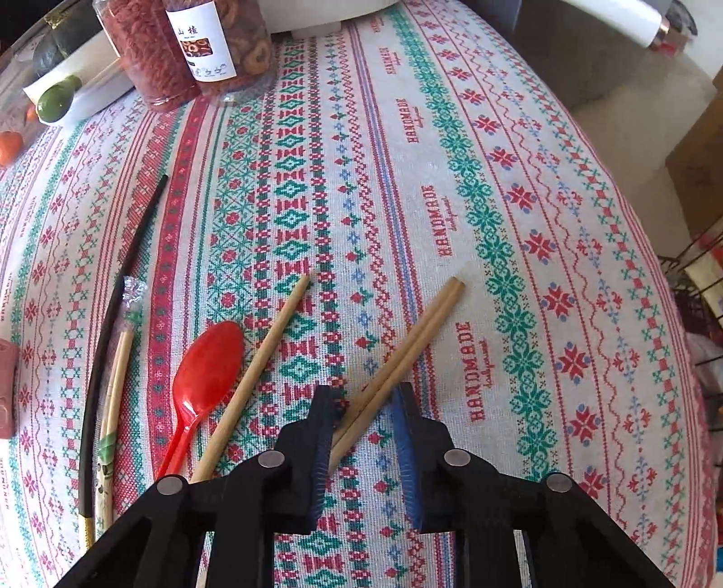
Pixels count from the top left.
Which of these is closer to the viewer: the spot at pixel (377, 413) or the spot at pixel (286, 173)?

That's the spot at pixel (377, 413).

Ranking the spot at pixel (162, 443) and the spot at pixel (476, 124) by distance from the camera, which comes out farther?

The spot at pixel (476, 124) is further away.

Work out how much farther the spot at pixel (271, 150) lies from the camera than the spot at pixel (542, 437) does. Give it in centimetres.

The spot at pixel (271, 150) sits 5.2 cm further back.

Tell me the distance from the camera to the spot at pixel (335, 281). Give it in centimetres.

The spot at pixel (335, 281) sits about 14.1 cm away.

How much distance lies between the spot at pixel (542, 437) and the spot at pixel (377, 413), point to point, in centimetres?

My estimate is 7.0 cm.

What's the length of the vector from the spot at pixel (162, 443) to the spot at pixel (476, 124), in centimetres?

It's about 23.8 cm.

